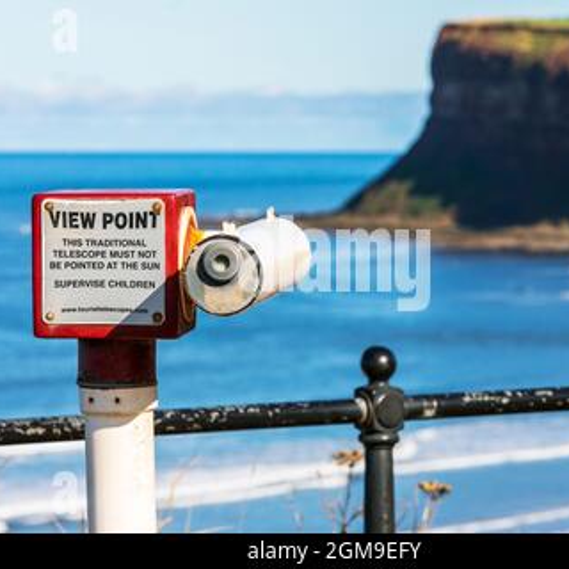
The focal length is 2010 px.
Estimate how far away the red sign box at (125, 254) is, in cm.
320.9
